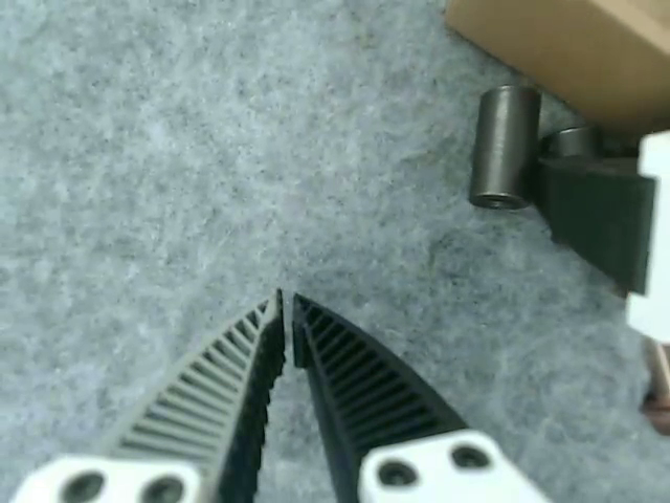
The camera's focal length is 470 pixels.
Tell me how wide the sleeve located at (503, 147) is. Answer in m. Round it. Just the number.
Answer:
0.02
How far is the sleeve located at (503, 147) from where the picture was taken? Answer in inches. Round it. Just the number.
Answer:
6
